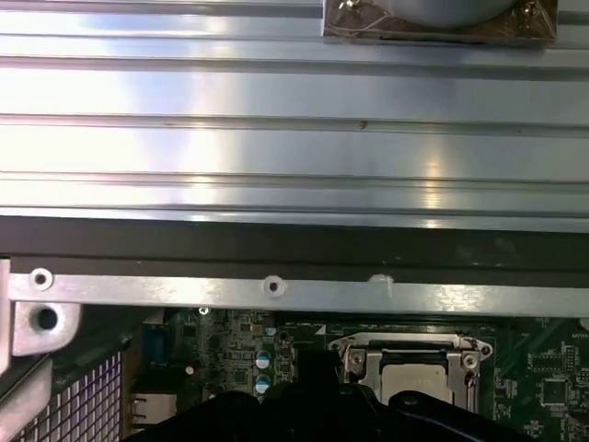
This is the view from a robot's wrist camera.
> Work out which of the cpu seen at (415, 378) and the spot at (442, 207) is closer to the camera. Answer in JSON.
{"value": "cpu seen at (415, 378)"}
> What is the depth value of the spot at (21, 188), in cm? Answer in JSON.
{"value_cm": 24.6}
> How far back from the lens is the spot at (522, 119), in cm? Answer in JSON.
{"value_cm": 25.4}
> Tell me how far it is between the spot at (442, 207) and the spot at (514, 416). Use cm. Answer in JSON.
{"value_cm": 14.2}
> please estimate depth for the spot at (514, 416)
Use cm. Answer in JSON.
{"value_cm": 22.9}
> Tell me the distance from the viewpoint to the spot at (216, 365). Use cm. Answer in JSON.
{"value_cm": 22.8}
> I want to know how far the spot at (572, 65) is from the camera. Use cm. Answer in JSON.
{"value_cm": 25.4}
